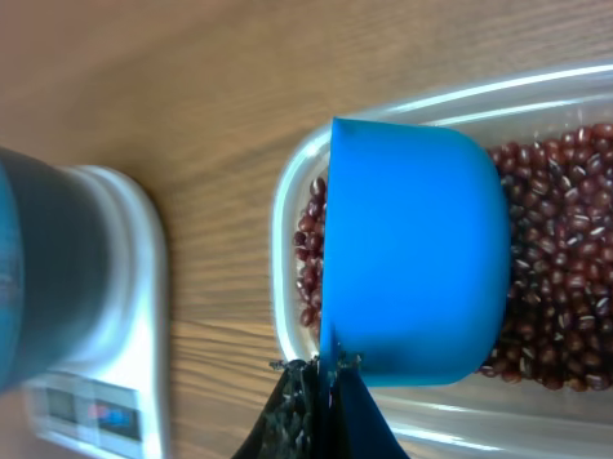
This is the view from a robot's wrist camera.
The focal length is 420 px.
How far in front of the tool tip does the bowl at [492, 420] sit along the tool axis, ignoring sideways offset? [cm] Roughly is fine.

That'd be 7 cm.

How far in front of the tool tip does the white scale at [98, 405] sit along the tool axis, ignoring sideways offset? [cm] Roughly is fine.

That'd be 16 cm.

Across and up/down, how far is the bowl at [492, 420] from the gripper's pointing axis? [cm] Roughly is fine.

To line the gripper up with the bowl at [492, 420] in its own frame, it should move 7 cm right and 9 cm down.

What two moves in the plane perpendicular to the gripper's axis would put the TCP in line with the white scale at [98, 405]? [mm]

The in-plane displacement from the gripper axis to the white scale at [98, 405] amounts to 178 mm left and 180 mm down.

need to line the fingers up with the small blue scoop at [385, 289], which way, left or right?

Going by the photo, right.

